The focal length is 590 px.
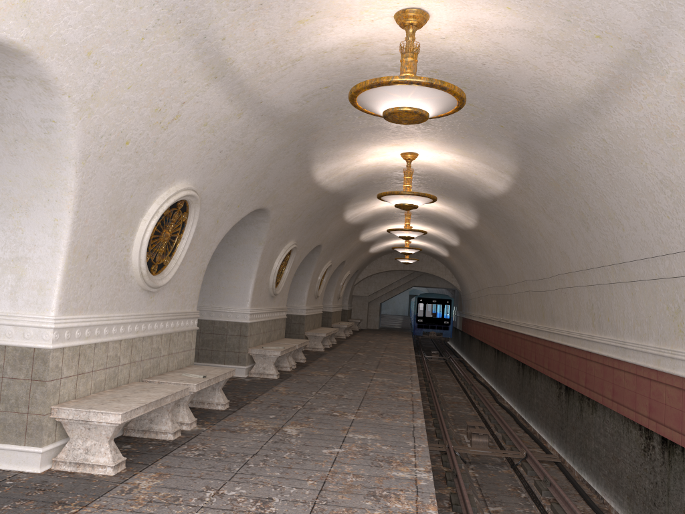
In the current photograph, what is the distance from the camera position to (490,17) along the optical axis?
4.96m

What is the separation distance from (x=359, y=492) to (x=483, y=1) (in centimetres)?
404

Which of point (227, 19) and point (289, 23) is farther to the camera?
point (289, 23)

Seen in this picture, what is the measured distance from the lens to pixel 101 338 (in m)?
5.52

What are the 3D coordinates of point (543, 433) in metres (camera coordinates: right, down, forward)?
(4.04, 3.54, 11.92)

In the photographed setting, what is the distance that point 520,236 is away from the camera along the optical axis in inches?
462

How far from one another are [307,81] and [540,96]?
240 cm

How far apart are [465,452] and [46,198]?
312 inches

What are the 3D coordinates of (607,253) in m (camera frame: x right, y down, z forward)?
(3.42, -0.04, 7.64)

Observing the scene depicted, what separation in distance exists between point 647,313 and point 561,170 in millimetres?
1988

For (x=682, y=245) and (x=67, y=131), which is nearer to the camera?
(x=67, y=131)

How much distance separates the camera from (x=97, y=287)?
539cm

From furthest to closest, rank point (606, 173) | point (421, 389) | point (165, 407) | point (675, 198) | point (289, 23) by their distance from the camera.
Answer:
point (421, 389), point (606, 173), point (165, 407), point (675, 198), point (289, 23)

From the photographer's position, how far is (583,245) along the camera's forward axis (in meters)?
8.44

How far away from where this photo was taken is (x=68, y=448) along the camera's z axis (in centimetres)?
483

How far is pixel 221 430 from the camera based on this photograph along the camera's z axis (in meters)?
6.52

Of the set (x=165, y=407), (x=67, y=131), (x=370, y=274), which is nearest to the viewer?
(x=67, y=131)

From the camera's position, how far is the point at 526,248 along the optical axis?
1180 cm

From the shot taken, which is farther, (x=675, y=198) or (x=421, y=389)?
(x=421, y=389)

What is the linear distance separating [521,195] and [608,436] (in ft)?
12.6

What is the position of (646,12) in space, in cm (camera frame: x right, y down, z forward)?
(204, -164, 397)

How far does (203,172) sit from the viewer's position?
6.55m

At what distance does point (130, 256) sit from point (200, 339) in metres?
5.15
